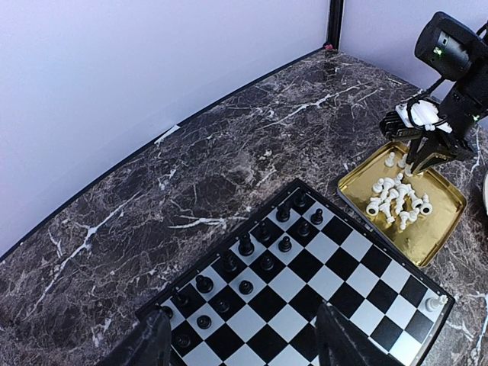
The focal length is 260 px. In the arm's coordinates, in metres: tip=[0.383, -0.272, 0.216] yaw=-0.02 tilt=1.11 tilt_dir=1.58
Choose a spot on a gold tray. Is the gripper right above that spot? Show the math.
Gold tray: at (424, 236)
Going straight down, the gripper lands at: (255, 348)
Offset right in the picture ≈ 0.246 m
Offset up in the picture ≈ 0.113 m
Picture right, in the arm's axes = (cos(yaw), sin(yaw)) = (cos(-0.02), sin(-0.02)) = (1.000, -0.020)
Picture up, in the arm's axes = (-sin(yaw), cos(yaw)) = (0.020, 1.000)
Move = offset right × picture right + offset up × picture up = 0.246 × (1.000, -0.020) + 0.113 × (0.020, 1.000) = (0.248, 0.108) m
Target = tip + move = (0.383, -0.272) + (0.248, 0.108) = (0.631, -0.164) m
Length of the move = √(0.248² + 0.108²) = 0.270 m
Lined up (within 0.02 m)? 0.270 ≥ 0.02, so no
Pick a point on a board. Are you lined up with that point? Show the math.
Board: at (339, 264)
Going straight down, the gripper lands at: (255, 348)
Offset right in the picture ≈ 0.103 m
Offset up in the picture ≈ 0.087 m
Picture right, in the arm's axes = (cos(yaw), sin(yaw)) = (cos(-0.02), sin(-0.02)) = (1.000, -0.020)
Picture up, in the arm's axes = (-sin(yaw), cos(yaw)) = (0.020, 1.000)
Move = offset right × picture right + offset up × picture up = 0.103 × (1.000, -0.020) + 0.087 × (0.020, 1.000) = (0.105, 0.085) m
Target = tip + move = (0.383, -0.272) + (0.105, 0.085) = (0.488, -0.187) m
Length of the move = √(0.105² + 0.085²) = 0.135 m
Lined up (within 0.02 m)? 0.135 ≥ 0.02, so no
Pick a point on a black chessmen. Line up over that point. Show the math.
Black chessmen: at (246, 247)
Going straight down, the gripper lands at: (255, 348)
Offset right in the picture ≈ -0.005 m
Offset up in the picture ≈ 0.115 m
Picture right, in the arm's axes = (cos(yaw), sin(yaw)) = (cos(-0.02), sin(-0.02)) = (1.000, -0.020)
Picture up, in the arm's axes = (-sin(yaw), cos(yaw)) = (0.020, 1.000)
Move = offset right × picture right + offset up × picture up = -0.005 × (1.000, -0.020) + 0.115 × (0.020, 1.000) = (-0.003, 0.115) m
Target = tip + move = (0.383, -0.272) + (-0.003, 0.115) = (0.380, -0.157) m
Length of the move = √((-0.003)² + 0.115²) = 0.115 m
Lined up already (within 0.02 m)? 0.115 ≥ 0.02, so no
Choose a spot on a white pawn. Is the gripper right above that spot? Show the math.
White pawn: at (390, 160)
Going straight down, the gripper lands at: (255, 348)
Offset right in the picture ≈ 0.234 m
Offset up in the picture ≈ 0.249 m
Picture right, in the arm's axes = (cos(yaw), sin(yaw)) = (cos(-0.02), sin(-0.02)) = (1.000, -0.020)
Picture up, in the arm's axes = (-sin(yaw), cos(yaw)) = (0.020, 1.000)
Move = offset right × picture right + offset up × picture up = 0.234 × (1.000, -0.020) + 0.249 × (0.020, 1.000) = (0.239, 0.244) m
Target = tip + move = (0.383, -0.272) + (0.239, 0.244) = (0.622, -0.028) m
Length of the move = √(0.239² + 0.244²) = 0.342 m
Lined up (within 0.02 m)? 0.342 ≥ 0.02, so no
